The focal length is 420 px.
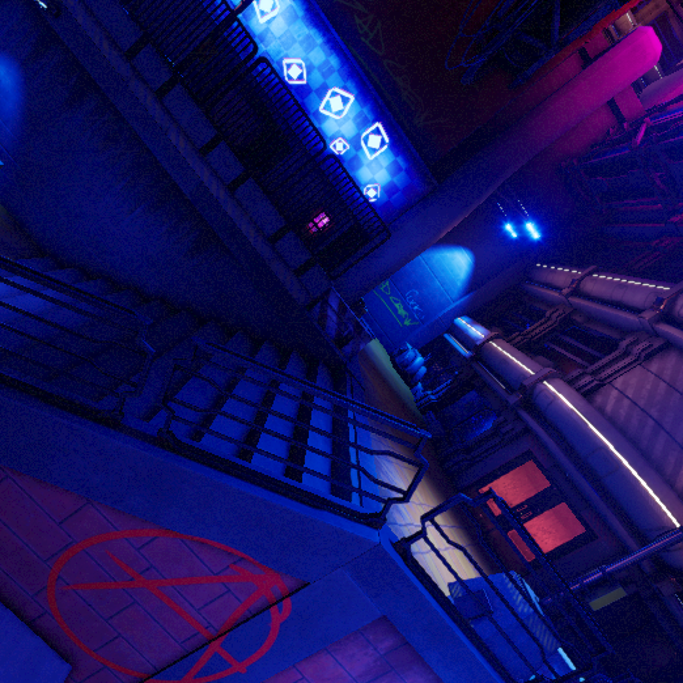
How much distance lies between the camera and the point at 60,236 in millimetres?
9773

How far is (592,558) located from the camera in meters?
12.1

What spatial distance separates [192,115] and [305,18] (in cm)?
807

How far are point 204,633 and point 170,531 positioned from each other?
1408mm

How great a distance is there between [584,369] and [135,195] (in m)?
15.1

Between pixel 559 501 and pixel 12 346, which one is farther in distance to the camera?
pixel 559 501

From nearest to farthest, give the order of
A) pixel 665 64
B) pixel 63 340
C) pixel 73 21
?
pixel 63 340 → pixel 73 21 → pixel 665 64

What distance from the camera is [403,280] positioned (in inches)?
911

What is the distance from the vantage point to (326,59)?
47.6ft

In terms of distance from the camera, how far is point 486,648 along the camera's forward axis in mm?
5067

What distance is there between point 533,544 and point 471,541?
682 cm

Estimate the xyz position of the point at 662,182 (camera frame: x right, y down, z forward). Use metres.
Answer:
(12.22, -6.11, 16.85)

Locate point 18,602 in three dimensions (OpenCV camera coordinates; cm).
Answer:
(-378, 305, 469)

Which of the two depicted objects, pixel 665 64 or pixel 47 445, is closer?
pixel 47 445

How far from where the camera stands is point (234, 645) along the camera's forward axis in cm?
479

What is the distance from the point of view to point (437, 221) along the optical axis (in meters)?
15.5

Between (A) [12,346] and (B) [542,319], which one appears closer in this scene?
(A) [12,346]

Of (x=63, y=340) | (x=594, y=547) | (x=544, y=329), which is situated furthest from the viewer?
(x=544, y=329)

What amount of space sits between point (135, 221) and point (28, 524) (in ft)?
24.2

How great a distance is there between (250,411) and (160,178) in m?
6.15

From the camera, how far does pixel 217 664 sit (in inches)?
191

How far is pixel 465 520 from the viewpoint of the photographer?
11810mm

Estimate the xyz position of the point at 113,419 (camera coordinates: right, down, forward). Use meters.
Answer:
(-2.42, 0.82, 4.28)
